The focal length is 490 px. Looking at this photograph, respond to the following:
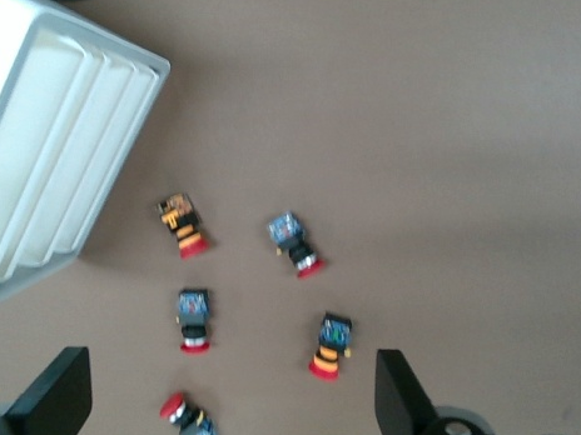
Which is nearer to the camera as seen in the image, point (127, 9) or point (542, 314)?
point (127, 9)

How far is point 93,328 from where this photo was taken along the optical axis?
0.645m

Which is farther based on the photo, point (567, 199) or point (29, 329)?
point (29, 329)

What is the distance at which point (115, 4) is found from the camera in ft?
1.857

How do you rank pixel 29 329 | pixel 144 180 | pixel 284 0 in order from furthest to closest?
pixel 29 329 > pixel 144 180 > pixel 284 0

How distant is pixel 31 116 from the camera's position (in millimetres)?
364

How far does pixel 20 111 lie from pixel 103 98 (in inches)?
5.20

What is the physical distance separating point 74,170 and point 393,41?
15.15 inches

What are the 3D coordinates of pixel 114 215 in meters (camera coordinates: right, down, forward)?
(-0.227, -0.003, 0.615)

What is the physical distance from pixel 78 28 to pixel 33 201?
18.0 centimetres

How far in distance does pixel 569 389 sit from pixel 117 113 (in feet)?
2.076

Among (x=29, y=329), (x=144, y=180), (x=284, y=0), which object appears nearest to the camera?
(x=284, y=0)

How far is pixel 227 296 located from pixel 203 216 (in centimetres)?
10.8

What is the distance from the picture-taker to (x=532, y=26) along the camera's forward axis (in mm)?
547

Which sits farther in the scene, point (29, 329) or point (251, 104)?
point (29, 329)

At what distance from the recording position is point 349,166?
0.586 meters

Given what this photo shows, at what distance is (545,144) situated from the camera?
1.870ft

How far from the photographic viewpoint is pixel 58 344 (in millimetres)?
652

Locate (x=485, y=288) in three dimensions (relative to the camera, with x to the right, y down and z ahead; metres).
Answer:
(0.235, 0.085, 0.604)

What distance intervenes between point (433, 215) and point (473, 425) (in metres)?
0.498

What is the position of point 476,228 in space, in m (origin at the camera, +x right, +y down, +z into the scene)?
(0.221, 0.012, 0.591)

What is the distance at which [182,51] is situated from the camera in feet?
1.876

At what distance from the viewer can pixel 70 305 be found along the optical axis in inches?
25.23
